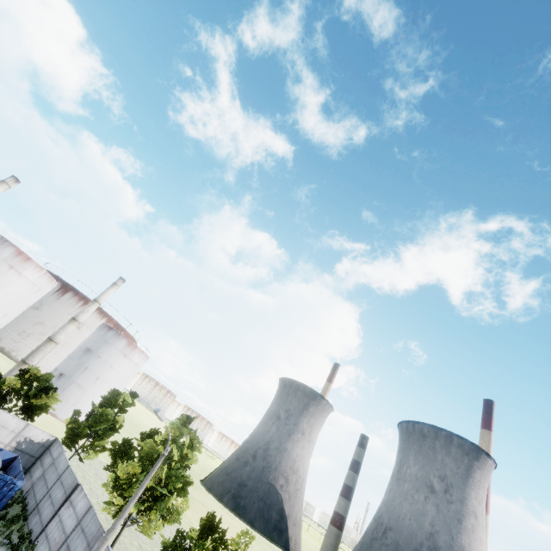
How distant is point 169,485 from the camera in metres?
19.3

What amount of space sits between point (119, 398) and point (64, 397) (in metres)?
31.4

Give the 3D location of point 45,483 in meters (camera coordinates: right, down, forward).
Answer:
(-18.34, 16.56, 21.94)

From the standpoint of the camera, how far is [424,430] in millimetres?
76562

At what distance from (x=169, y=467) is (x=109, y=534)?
5464mm

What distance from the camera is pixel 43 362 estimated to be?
7612 centimetres

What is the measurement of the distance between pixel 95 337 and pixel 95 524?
48.7 meters

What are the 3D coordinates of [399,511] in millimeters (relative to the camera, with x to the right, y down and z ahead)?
(30073, 57527, 67062)

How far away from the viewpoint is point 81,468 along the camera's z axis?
35.8m

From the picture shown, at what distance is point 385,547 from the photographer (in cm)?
6234

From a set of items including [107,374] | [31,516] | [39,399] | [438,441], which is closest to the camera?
[31,516]

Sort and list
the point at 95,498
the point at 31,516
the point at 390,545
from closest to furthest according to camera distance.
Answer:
the point at 31,516 < the point at 95,498 < the point at 390,545

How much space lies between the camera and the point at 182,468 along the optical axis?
1995 cm

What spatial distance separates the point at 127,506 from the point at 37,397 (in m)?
19.8

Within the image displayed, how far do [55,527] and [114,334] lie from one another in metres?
44.2

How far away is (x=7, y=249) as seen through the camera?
4528cm

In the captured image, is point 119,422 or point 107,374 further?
point 107,374

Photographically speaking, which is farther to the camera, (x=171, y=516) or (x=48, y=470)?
(x=48, y=470)

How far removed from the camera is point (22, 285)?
46.5 metres

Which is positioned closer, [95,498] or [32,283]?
[95,498]

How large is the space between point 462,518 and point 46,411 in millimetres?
86034

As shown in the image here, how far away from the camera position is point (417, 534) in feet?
203

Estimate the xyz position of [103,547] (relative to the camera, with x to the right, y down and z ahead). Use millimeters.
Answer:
(-8933, 14127, 14328)
